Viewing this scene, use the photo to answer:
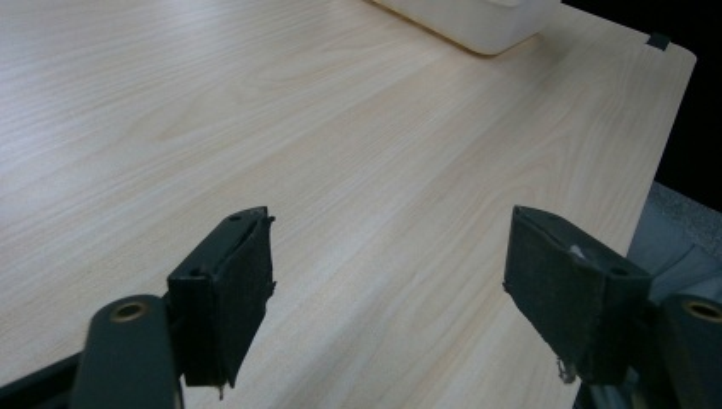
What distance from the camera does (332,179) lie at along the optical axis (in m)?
0.217

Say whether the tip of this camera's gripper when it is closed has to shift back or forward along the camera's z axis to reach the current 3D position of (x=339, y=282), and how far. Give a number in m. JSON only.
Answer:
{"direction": "forward", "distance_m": 0.061}

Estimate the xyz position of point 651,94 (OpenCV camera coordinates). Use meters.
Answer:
(0.274, -0.104, 0.346)

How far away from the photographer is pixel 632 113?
0.319 m

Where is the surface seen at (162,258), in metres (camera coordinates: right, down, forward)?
(-0.091, 0.024, 0.169)

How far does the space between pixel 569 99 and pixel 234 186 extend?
0.945 feet

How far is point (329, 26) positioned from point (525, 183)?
0.766 ft

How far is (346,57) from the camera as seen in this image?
0.314 meters

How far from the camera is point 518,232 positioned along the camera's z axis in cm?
9.2

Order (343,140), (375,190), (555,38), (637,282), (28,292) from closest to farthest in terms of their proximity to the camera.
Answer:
1. (637,282)
2. (28,292)
3. (375,190)
4. (343,140)
5. (555,38)

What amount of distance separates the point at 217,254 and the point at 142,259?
12.0 centimetres

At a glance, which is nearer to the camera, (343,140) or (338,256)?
(338,256)

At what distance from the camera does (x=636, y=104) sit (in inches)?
12.97

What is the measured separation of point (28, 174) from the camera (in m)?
0.189

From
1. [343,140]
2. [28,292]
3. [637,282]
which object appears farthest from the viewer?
[343,140]

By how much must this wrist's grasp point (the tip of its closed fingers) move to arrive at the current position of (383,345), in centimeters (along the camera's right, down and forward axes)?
(0.0, 5.2, 4.4)

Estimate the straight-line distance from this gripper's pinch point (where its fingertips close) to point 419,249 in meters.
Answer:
0.084

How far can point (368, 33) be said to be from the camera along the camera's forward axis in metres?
0.349

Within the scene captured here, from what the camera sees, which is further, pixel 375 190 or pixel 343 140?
pixel 343 140

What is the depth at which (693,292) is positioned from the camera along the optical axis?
268mm

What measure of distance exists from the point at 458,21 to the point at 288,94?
0.179 meters

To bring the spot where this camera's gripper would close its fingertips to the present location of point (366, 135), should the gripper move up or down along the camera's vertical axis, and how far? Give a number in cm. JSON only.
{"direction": "up", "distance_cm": 5.4}

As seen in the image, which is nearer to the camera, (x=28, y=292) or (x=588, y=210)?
(x=28, y=292)

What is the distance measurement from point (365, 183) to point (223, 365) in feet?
0.519

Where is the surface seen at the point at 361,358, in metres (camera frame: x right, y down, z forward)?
(0.000, 0.064, 0.153)

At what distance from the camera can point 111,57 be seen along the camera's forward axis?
0.268 meters

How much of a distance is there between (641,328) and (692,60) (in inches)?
20.20
